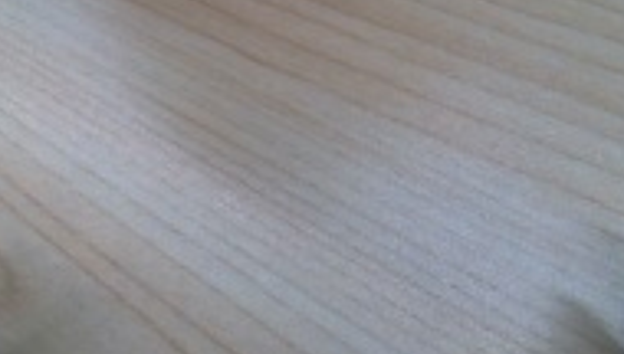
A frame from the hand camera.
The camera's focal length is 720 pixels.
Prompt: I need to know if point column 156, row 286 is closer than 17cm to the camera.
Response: Yes

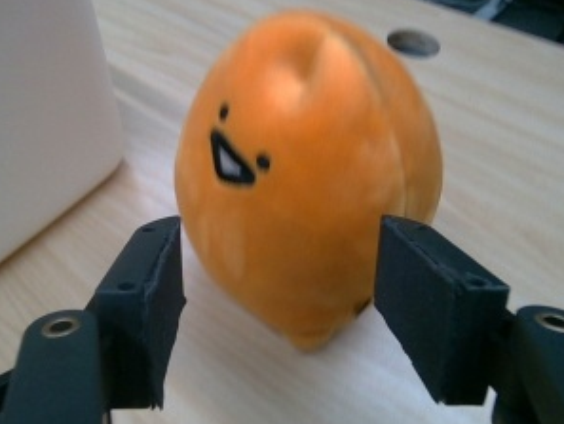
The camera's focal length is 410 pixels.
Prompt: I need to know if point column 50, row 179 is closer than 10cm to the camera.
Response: No

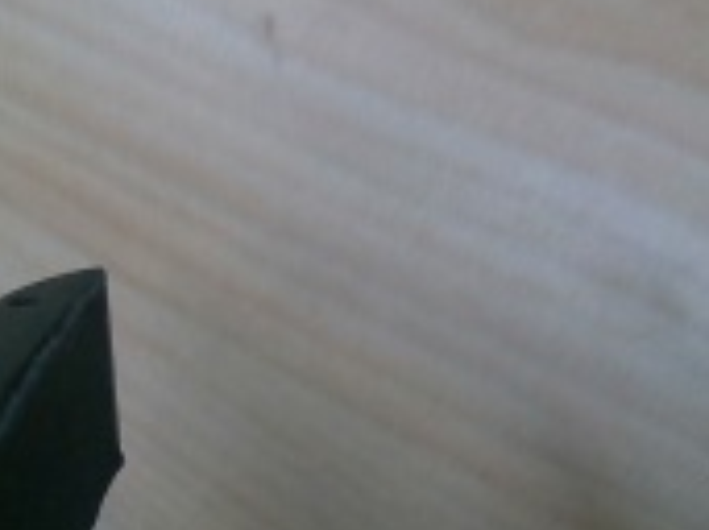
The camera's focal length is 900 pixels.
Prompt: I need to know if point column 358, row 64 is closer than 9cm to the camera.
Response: No

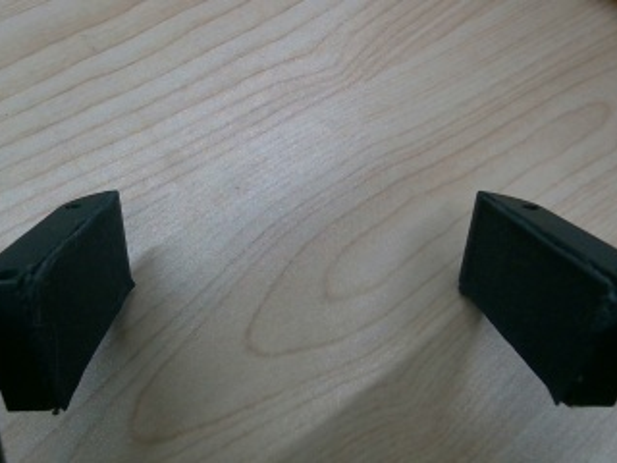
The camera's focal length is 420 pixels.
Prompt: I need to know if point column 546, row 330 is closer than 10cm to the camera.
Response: Yes

